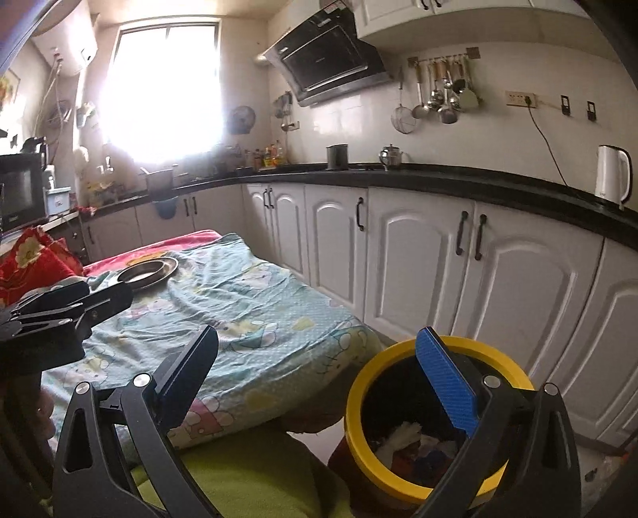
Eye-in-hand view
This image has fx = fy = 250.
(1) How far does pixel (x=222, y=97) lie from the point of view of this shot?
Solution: About 73.5 inches.
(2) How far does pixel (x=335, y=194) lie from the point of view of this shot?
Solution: About 38.7 inches.
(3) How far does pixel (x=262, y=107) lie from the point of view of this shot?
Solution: About 83.6 inches.
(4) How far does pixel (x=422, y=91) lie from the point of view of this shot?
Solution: About 39.0 inches.
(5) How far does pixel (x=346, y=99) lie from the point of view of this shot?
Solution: About 55.7 inches.
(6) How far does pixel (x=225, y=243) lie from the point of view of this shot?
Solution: About 27.9 inches.
